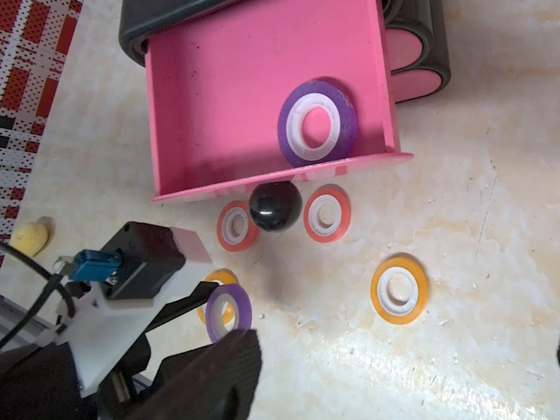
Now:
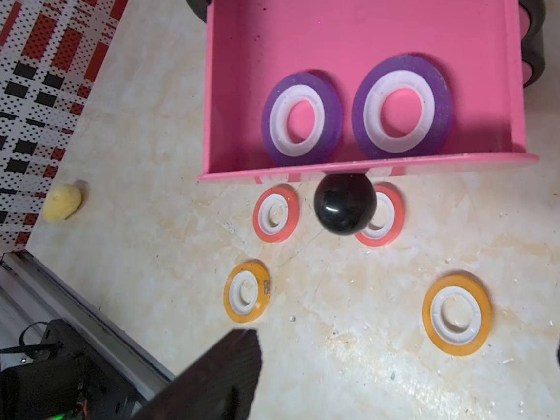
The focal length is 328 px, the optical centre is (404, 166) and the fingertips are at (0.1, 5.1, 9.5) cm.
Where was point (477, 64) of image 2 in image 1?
[368, 84]
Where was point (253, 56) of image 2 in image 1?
[192, 89]
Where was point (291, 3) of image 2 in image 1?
[221, 41]
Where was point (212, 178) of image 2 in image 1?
[162, 198]
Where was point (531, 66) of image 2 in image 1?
[438, 74]
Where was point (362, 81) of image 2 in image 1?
[284, 104]
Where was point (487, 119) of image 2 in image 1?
[379, 127]
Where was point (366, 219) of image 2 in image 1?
[293, 217]
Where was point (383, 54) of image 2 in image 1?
[299, 79]
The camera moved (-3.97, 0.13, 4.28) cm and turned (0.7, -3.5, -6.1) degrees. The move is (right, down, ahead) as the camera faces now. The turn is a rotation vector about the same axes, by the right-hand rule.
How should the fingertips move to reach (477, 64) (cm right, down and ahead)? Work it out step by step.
Same point in image 1: (368, 84)
Lens distortion: small
With the camera's turn undone = (368, 84) rotated by (-0.7, 3.5, 6.1) degrees = (397, 86)
Disparity in x = 397 − 477 = -80 px
Pixels from centre = 397 − 404 = -7 px
Depth = (focal length × move right − pixels from centre × move ahead) ÷ disparity = (328 × (-3.97) − (-7) × 4.28) ÷ (-80) = (-1302.16 − (-29.96)) ÷ (-80) = -1272.2 ÷ (-80) = 15.9 cm
Right of the camera ≈ 3.5 cm
Down from the camera ≈ -4.6 cm
From the fingertips = (right, down, depth) − fingertips = (3.5, -4.6, 15.9) − (0.1, 5.1, 9.5) = (3.4, -9.7, 6.4) cm
Would closing now pinch that exact spot? no
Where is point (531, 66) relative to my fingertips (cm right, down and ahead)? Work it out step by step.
Same point in image 1: (438, 74)
Lens distortion: small
With the camera's turn undone = (438, 74) rotated by (-0.7, 3.5, 6.1) degrees = (468, 83)
Disparity in x = 468 − 531 = -63 px
Pixels from centre = 468 − 404 = 64 px
Depth = (focal length × move right − pixels from centre × move ahead) ÷ disparity = (328 × (-3.97) − 64 × 4.28) ÷ (-63) = (-1302.16 − 273.92) ÷ (-63) = -1576.08 ÷ (-63) = 25.0 cm
Right of the camera ≈ 9.6 cm
Down from the camera ≈ -7.1 cm
From the fingertips = (right, down, depth) − fingertips = (9.6, -7.1, 25.0) − (0.1, 5.1, 9.5) = (9.5, -12.2, 15.5) cm
Would closing now pinch that exact spot? no
